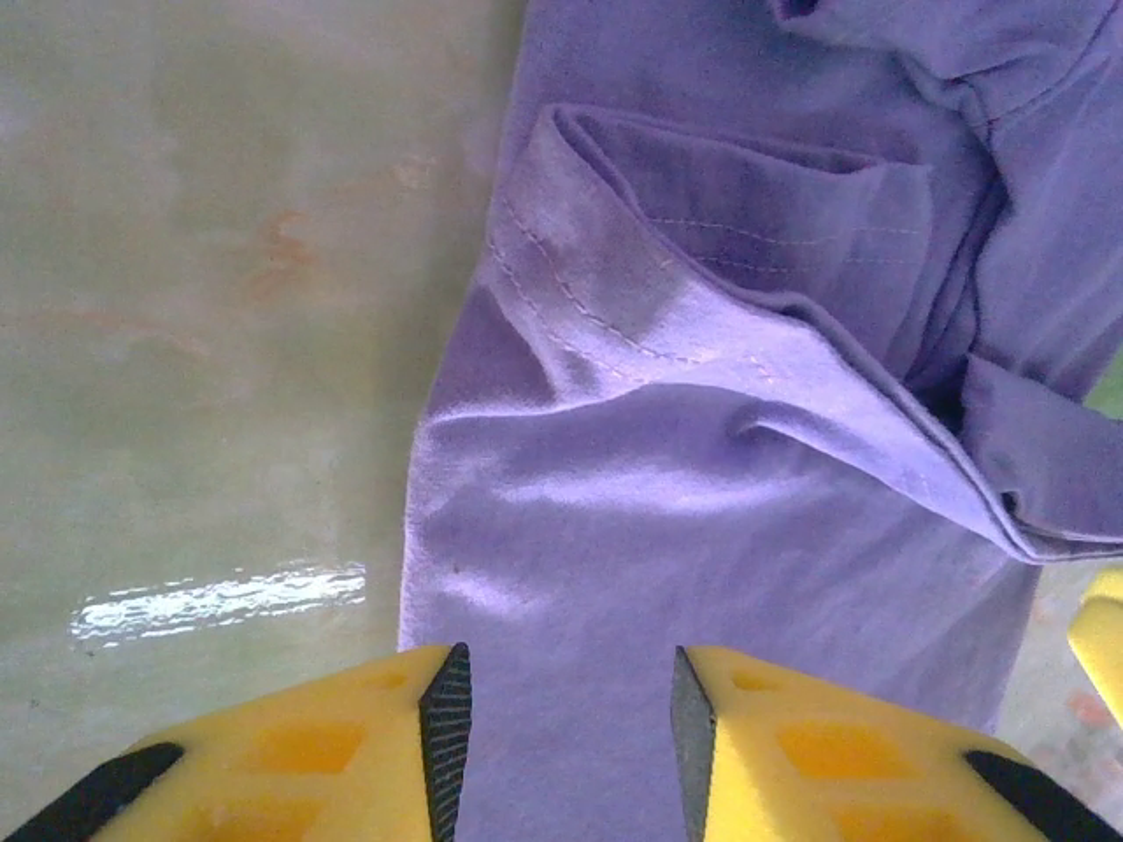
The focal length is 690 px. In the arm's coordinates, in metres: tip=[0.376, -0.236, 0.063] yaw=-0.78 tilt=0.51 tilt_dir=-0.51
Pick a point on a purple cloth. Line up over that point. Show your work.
Purple cloth: pixel (737, 439)
Spot straight below the gripper: (474, 515)
Error right in the image: about 0.060 m
Error up in the image: about 0.005 m
Image right, in the arm's axes = (cos(yaw), sin(yaw)) = (cos(-0.78), sin(-0.78)) = (0.711, -0.703)
Image up, in the arm's axes = (-sin(yaw), cos(yaw)) = (0.703, 0.711)
Move = error right * image right + error up * image up = 0.060 * (0.711, -0.703) + 0.005 * (0.703, 0.711) = (0.046, -0.039) m
Target = tip + move = (0.376, -0.236) + (0.046, -0.039) = (0.422, -0.275) m
Distance to move = sqrt(0.046^2 + (-0.039)^2) = 0.060 m
Lined up before the move (within 0.02 m)? 0.060 >= 0.02, so no
